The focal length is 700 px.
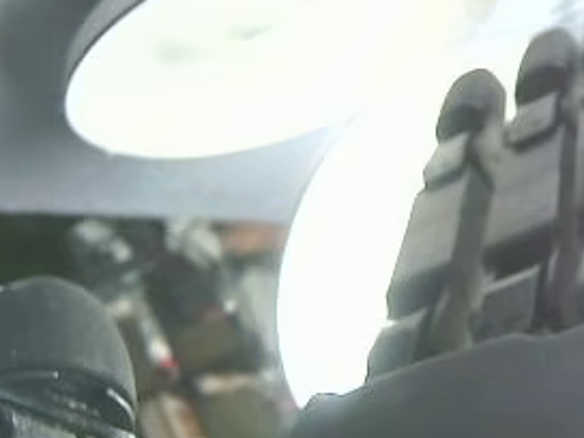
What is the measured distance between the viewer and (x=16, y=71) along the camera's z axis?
30.3cm

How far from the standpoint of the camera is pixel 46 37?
28.6 cm

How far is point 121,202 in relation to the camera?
0.493 metres

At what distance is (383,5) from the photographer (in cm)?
33.8

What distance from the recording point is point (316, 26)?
1.119ft

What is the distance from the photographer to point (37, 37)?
0.933 ft

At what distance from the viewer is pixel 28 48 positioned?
289 mm

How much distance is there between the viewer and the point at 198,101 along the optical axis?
353 millimetres

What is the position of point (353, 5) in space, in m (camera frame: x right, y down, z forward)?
(0.028, -0.099, 0.331)

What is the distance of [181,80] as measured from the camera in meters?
0.338

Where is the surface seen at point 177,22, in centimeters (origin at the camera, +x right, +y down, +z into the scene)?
(-4.4, -7.8, 30.3)
